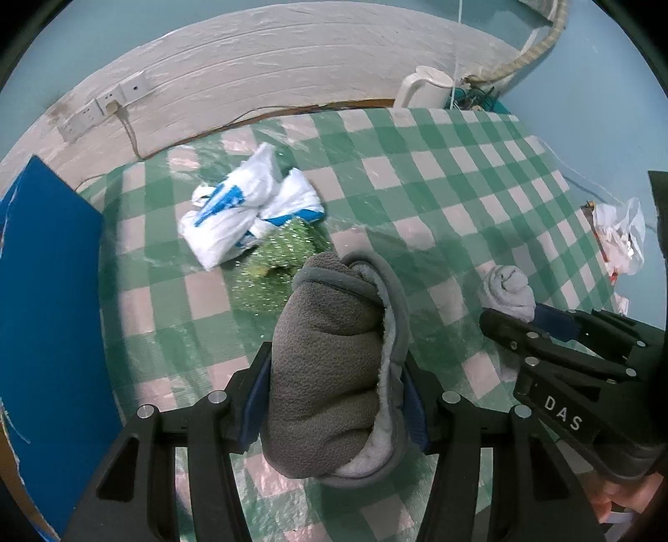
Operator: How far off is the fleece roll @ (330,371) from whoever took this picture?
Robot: 0.095 m, roughly.
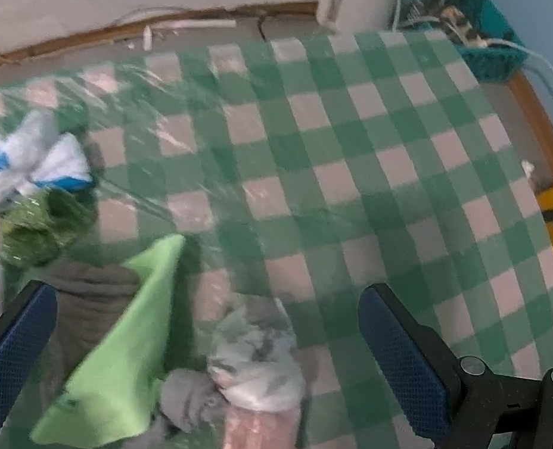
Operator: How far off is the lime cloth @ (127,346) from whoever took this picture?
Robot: 0.182 m, roughly.
